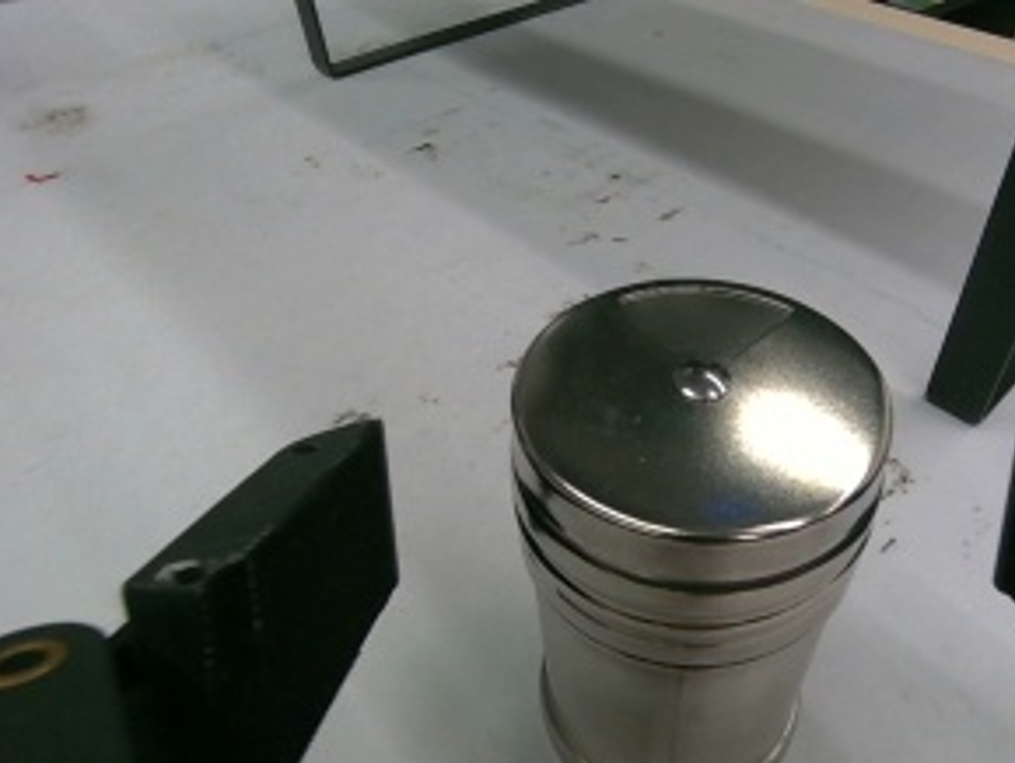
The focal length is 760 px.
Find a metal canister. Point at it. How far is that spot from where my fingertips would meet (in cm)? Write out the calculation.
Where the fingertips would meet: pixel (685, 463), depth ≈ 11.2 cm
Metal canister: pixel (701, 397), depth ≈ 7.9 cm
Ahead = object depth - fingertip depth = 7.9 - 11.2 = -3.3 cm
Right of the fingertips ≈ -0.1 cm
Down from the fingertips ≈ -0.9 cm
Total distance = √(ahead² + right² + down²) = √((-3.3)² + (-0.1)² + (-0.9)²) = 3.4 cm
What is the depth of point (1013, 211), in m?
0.150
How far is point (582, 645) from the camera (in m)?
0.088
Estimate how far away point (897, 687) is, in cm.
13.9
